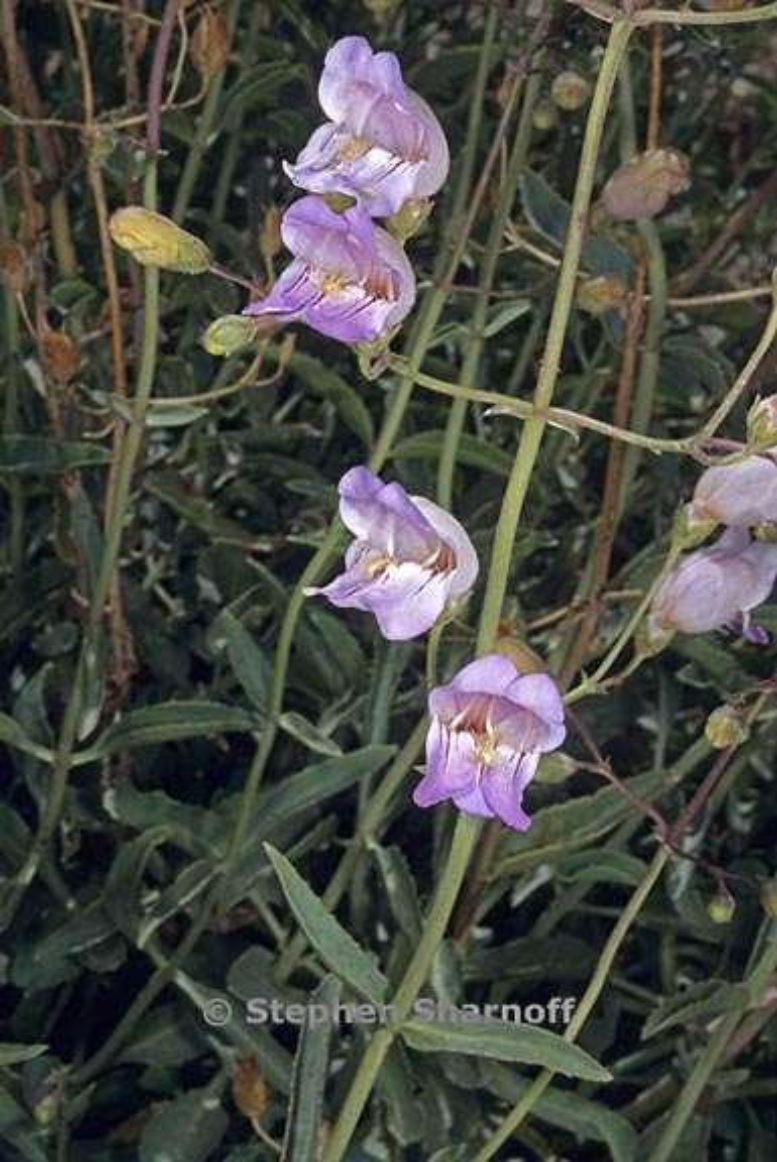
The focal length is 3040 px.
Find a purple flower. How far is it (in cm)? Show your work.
Pixel: (489, 739)
Edges: (461, 809), (517, 670)
Size in the image = sqrt((517 - 461)^2 + (809 - 670)^2) = 150 px
True size ≈ 2.3 cm
Depth = focal length * true size / size in the image = 3040 * 2.3 / 150 = 46.6 cm
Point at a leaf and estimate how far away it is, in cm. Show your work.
Pixel: (503, 1046)
Edges: (402, 1025), (610, 1074)
Size in the image = sqrt((610 - 402)^2 + (1074 - 1025)^2) = 214 px
True size ≈ 3.5 cm
Depth = focal length * true size / size in the image = 3040 * 3.5 / 214 = 49.7 cm
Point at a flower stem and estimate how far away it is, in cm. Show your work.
Pixel: (493, 602)
Edges: (340, 1158), (622, 21)
Size in the image = sqrt((622 - 340)^2 + (1158 - 21)^2) = 1171 px
True size ≈ 18.6 cm
Depth = focal length * true size / size in the image = 3040 * 18.6 / 1171 = 48.3 cm
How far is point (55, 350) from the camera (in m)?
0.599
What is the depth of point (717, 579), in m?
0.519
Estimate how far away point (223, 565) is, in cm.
66.8
